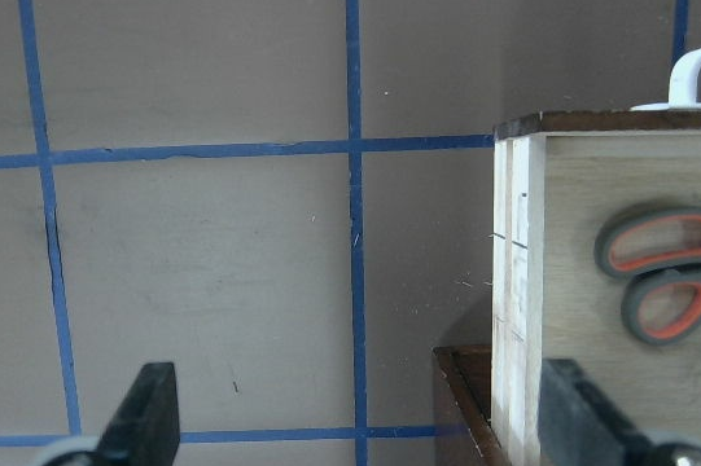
1. Looking at the image, is the handle at pixel 665,304 situated on the gripper's left or right? Reply in plain English.
Right!
2. Sideways adjustment for the scissors? In mm, please. Reply in plain English.
About 185 millimetres right.
3. how far forward must the claw go to be level with the scissors
In mm, please. Reply in plain English.
Around 191 millimetres to go.
4. Tell me the along-axis distance from the gripper's tips to the handle at pixel 665,304. In mm, please. Reply in plain English.
187 millimetres from the fingertips.
